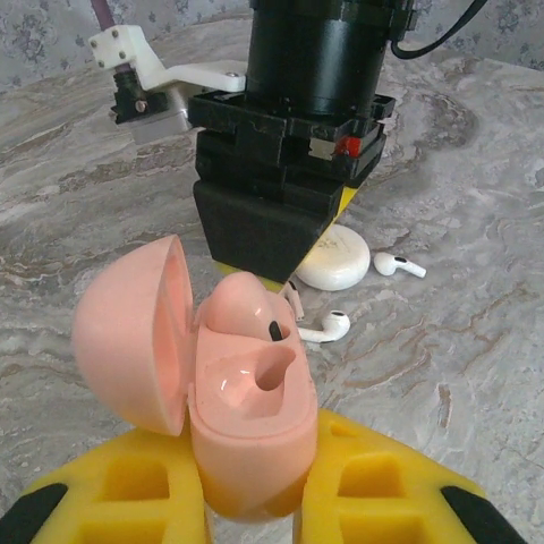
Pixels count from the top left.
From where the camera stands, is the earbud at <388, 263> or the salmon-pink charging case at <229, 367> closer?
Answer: the salmon-pink charging case
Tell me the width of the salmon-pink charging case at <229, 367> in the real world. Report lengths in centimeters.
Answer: 4.5 centimeters
